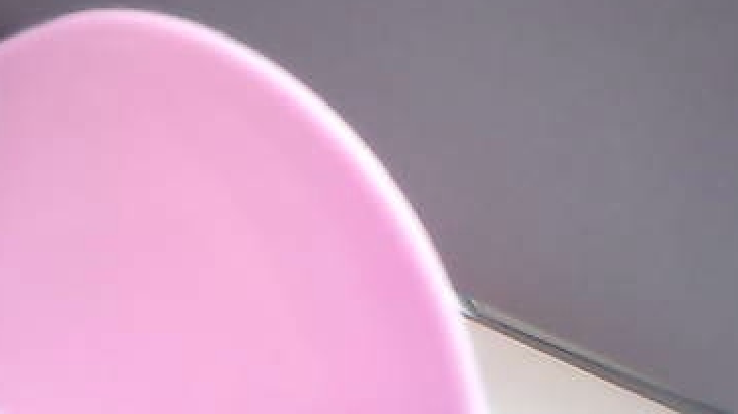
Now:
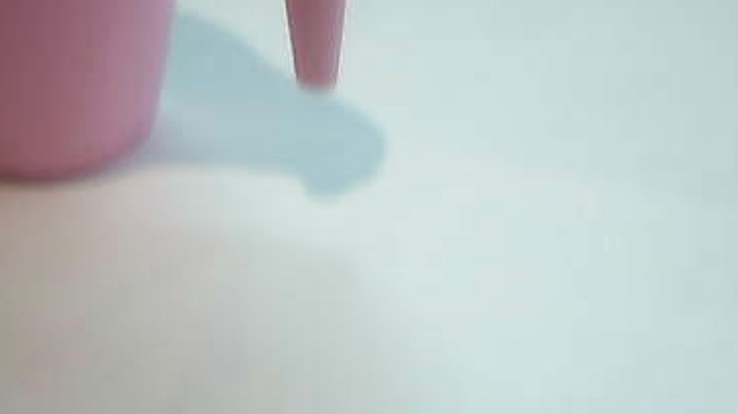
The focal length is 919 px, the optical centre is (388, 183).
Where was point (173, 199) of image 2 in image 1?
out of view
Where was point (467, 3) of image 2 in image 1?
out of view
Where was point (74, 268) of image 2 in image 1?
out of view
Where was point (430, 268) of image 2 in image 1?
out of view
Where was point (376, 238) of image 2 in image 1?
out of view
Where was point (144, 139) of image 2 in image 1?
out of view
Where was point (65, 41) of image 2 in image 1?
out of view
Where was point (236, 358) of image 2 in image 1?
out of view
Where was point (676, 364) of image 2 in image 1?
out of view
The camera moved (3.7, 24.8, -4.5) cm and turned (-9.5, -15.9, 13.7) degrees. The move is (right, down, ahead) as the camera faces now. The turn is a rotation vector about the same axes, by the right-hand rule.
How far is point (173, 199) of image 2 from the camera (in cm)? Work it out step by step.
Same point in image 1: out of view, so can't triangulate
Depth by eye ≈ 31.9 cm
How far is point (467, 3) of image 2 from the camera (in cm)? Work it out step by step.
Same point in image 1: out of view, so can't triangulate
Depth by eye ≈ 43.4 cm
